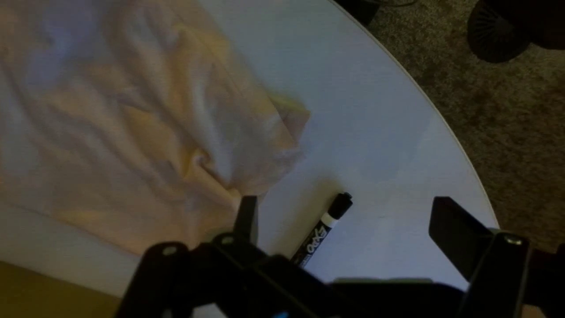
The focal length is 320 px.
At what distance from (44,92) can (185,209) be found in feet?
0.556

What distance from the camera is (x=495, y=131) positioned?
1180mm

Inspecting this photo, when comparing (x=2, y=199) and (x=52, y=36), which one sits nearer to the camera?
(x=52, y=36)

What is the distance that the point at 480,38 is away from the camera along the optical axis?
104.8 cm

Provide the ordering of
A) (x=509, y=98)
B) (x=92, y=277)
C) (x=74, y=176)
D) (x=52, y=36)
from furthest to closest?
(x=509, y=98)
(x=92, y=277)
(x=74, y=176)
(x=52, y=36)

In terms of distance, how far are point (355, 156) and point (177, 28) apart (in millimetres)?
209

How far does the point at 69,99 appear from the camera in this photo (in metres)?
0.301

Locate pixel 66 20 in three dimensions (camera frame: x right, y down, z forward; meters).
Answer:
(-0.185, -0.118, 0.273)

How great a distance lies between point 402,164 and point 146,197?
0.274 m

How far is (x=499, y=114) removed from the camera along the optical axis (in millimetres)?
1157

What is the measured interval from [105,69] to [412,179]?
32.4 cm

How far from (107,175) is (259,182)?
0.155 m

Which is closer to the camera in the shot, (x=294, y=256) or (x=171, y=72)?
(x=171, y=72)

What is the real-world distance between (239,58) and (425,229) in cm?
28.0

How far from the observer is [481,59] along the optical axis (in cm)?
108.3

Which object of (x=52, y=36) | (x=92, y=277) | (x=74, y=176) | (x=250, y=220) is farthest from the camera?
(x=92, y=277)

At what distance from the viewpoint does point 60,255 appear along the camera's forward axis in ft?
1.191

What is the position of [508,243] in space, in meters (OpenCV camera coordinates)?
(0.072, 0.027, 0.105)

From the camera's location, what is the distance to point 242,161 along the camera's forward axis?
331mm

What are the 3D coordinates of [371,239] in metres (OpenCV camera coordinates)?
(0.101, 0.092, 0.379)

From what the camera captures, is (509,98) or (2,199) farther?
(509,98)

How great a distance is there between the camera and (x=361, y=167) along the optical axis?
0.344 m

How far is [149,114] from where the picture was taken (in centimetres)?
31.0
